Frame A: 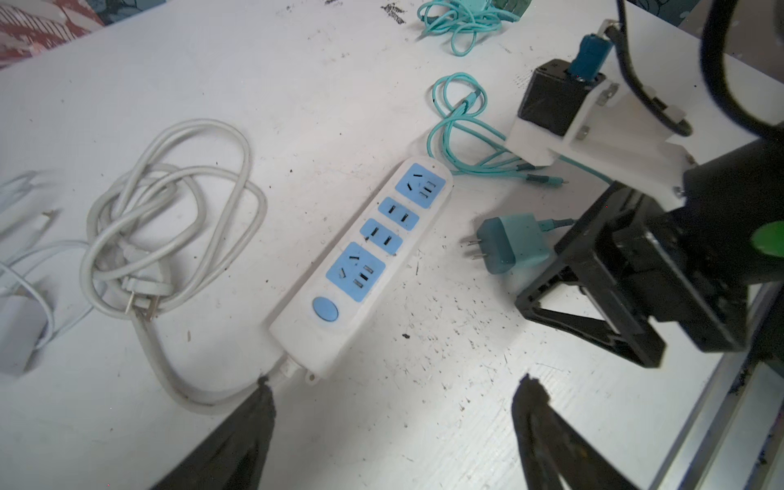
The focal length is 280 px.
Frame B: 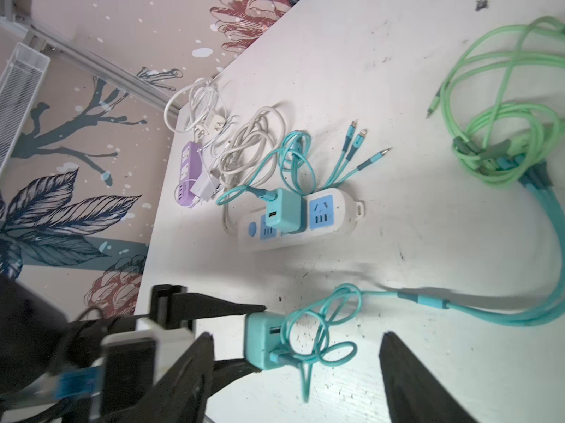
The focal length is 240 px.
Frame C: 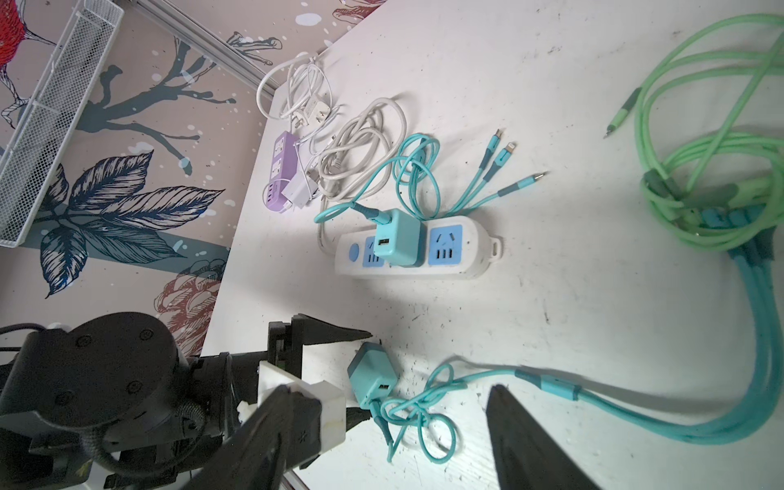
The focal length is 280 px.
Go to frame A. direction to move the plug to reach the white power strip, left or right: left
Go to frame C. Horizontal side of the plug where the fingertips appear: right
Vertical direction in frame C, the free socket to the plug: down.
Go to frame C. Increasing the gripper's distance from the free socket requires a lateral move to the left.
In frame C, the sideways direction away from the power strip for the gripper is left.
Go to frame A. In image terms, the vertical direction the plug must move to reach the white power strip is down.
